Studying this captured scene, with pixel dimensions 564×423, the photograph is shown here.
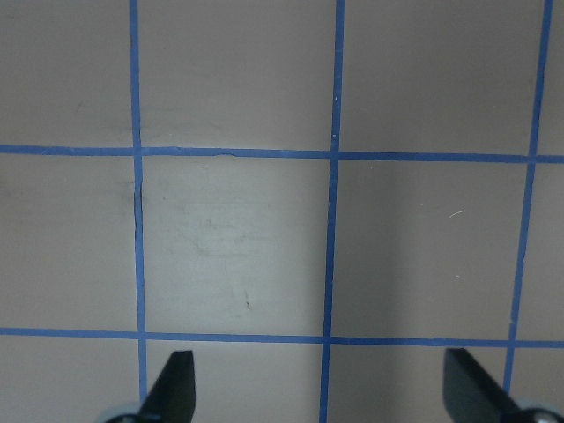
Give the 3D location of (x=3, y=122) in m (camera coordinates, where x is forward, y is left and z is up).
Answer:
(0.493, 0.344, 0.107)

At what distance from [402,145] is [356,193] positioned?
79 millimetres

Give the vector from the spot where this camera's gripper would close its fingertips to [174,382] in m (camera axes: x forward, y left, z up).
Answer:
(-0.037, 0.046, 0.007)

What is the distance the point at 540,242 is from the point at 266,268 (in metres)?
0.34

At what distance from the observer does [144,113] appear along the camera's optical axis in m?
0.49

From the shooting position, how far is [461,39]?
18.76 inches

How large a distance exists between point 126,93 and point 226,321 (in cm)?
30.7

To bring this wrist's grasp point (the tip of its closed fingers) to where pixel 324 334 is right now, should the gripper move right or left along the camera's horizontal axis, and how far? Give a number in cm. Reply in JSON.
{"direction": "right", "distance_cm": 3.8}

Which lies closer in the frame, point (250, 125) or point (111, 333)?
point (250, 125)

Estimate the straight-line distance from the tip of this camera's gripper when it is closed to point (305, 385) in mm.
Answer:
415

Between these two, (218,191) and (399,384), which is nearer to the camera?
(218,191)

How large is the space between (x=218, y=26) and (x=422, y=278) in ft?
1.29

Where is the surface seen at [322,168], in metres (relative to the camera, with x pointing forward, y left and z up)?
(0.499, -0.044, 0.051)

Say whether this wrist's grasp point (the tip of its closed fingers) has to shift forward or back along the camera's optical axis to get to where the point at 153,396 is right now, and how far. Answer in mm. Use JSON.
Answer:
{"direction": "back", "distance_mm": 46}

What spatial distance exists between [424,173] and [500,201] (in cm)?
10.2

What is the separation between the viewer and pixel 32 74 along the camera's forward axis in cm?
48.5

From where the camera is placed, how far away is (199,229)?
510mm

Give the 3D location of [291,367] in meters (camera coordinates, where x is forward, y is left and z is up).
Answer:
(0.535, -0.007, -0.205)

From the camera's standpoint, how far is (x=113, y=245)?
0.51 metres

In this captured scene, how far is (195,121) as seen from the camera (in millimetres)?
492

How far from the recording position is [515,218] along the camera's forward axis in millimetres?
506

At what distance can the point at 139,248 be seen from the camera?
51.4 cm

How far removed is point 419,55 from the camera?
0.48 m

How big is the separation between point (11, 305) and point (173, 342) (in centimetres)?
21.4

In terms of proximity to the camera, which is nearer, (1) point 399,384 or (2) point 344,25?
(2) point 344,25
